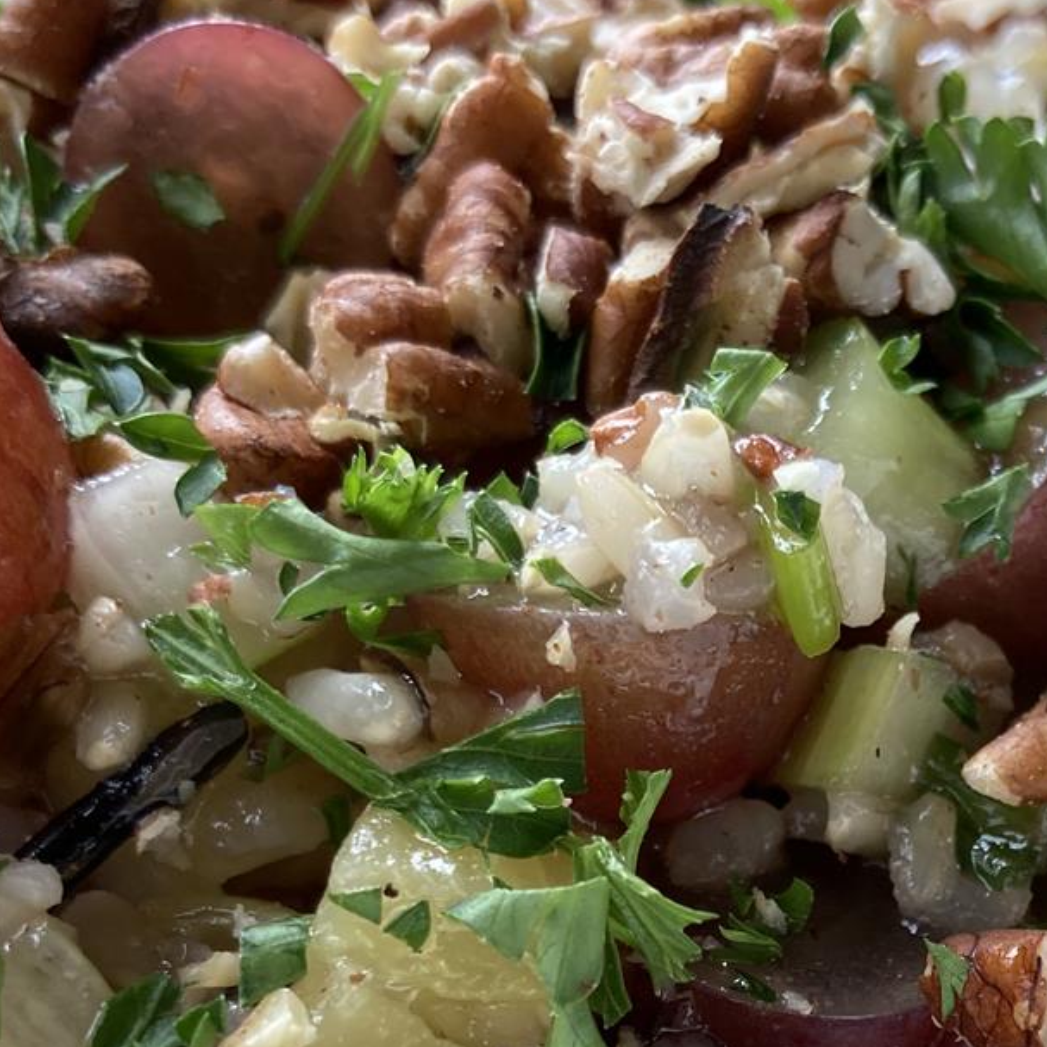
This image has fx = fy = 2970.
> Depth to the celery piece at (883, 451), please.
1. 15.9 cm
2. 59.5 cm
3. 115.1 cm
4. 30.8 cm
1. 15.9 cm
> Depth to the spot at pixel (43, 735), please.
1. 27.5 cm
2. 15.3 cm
2. 15.3 cm
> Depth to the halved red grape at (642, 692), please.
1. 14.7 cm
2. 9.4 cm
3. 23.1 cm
1. 14.7 cm
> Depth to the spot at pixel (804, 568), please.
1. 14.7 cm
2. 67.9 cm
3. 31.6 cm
1. 14.7 cm
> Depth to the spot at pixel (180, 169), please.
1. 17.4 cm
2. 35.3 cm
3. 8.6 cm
1. 17.4 cm
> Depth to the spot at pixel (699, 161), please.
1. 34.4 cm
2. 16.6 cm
2. 16.6 cm
